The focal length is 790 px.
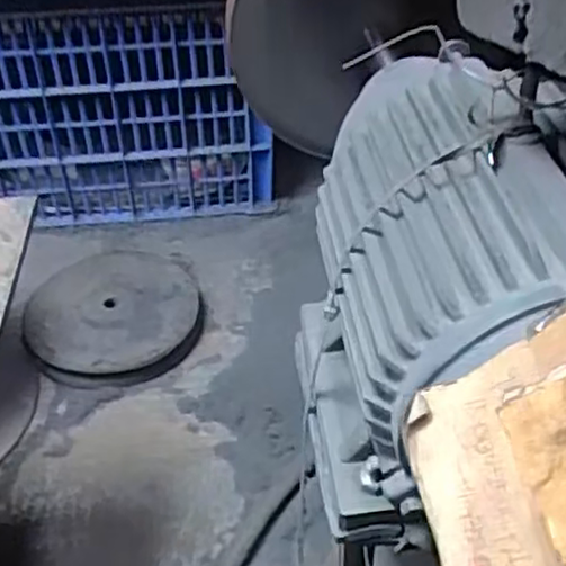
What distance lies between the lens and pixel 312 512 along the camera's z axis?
106.4cm

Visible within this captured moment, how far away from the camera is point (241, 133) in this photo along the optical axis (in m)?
1.537

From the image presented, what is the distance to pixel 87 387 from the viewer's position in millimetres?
1252

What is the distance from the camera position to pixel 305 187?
5.432 feet

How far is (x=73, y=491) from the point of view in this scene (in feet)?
3.676

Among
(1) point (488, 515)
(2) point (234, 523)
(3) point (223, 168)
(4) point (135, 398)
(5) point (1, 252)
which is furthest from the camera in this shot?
(3) point (223, 168)

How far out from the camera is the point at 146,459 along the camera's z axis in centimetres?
116.0

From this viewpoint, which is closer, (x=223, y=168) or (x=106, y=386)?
(x=106, y=386)

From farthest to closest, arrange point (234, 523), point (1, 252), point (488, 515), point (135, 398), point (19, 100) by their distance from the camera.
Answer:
point (19, 100) > point (135, 398) > point (234, 523) > point (1, 252) > point (488, 515)

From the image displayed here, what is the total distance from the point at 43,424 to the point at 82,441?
69mm

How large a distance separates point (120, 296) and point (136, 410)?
0.217m

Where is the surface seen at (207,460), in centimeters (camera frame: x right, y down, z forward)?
(-10.9, 25.6, 115.7)

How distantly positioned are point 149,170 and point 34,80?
0.273 meters

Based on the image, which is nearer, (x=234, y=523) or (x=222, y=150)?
(x=234, y=523)

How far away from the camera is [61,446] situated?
3.856 feet

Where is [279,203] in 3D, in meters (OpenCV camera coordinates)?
(-0.007, -0.168, 1.661)

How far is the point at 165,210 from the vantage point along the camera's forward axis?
1.614 m

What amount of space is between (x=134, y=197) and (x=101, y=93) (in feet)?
0.806

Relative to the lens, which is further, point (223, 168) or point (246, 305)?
point (223, 168)

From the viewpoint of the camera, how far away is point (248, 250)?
1.548m

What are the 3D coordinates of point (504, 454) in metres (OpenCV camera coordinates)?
(0.071, 0.055, 0.258)

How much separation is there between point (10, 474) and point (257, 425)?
36.0 cm

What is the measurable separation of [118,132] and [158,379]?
0.494 m
